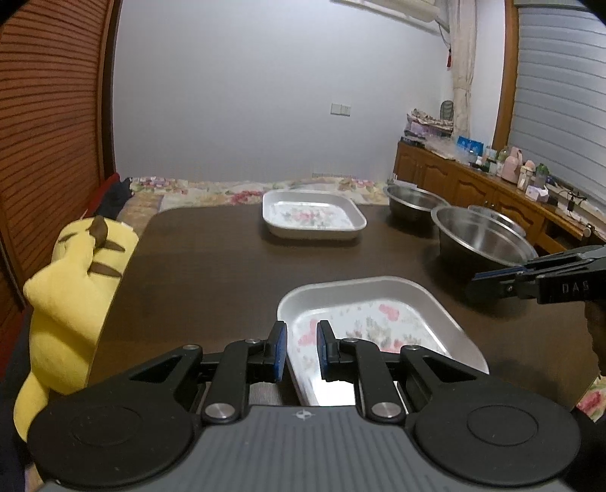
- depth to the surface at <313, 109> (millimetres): 2048
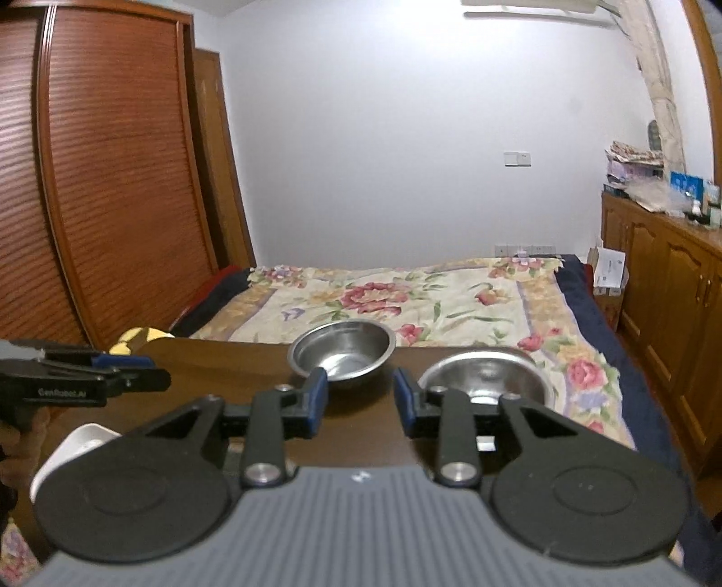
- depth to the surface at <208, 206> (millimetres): 1379
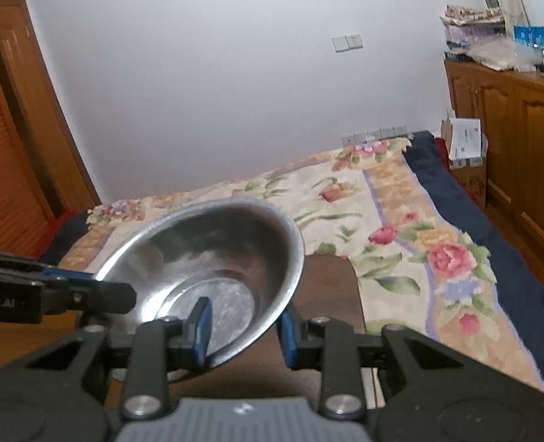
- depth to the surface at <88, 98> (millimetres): 2066
